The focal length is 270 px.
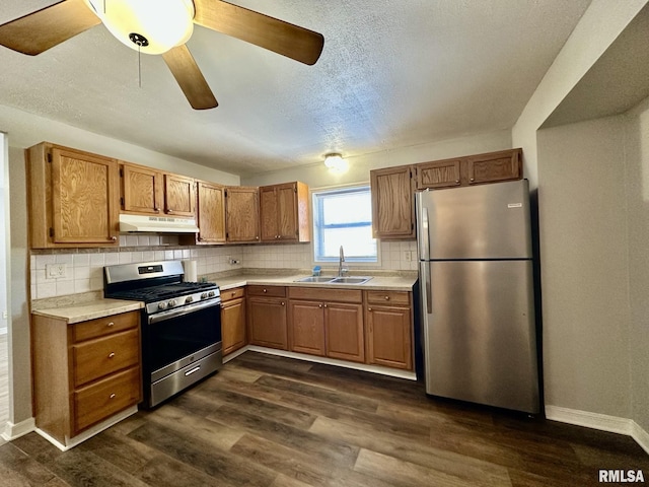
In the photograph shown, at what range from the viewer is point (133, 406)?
2.20 metres

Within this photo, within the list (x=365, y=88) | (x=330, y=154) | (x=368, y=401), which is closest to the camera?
(x=365, y=88)

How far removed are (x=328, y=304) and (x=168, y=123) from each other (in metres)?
2.34

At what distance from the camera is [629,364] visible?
1811 millimetres

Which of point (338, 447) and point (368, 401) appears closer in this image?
point (338, 447)

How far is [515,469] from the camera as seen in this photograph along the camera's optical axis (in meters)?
1.56

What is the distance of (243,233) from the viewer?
3.63 meters

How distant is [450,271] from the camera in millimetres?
2176

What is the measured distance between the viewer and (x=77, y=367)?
6.07 ft

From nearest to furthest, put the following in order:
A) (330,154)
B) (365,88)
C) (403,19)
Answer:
(403,19)
(365,88)
(330,154)

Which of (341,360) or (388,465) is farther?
(341,360)

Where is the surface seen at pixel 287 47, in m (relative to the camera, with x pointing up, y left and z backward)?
(0.79, 0.15, -1.07)

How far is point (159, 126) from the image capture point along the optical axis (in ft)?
7.96

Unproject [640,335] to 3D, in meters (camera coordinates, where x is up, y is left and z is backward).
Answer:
(-0.60, -2.05, -1.73)

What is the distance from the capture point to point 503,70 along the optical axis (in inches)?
69.1

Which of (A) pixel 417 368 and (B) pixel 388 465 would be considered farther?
(A) pixel 417 368

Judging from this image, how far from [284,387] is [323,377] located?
413 mm

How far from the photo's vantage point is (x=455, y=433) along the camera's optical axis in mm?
1865

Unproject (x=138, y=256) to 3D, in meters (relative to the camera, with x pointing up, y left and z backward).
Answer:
(-0.13, 1.97, -2.81)

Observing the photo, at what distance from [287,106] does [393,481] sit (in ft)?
8.61

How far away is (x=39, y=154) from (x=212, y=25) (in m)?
1.94

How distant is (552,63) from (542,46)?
240 millimetres

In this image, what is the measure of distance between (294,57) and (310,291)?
2354 mm
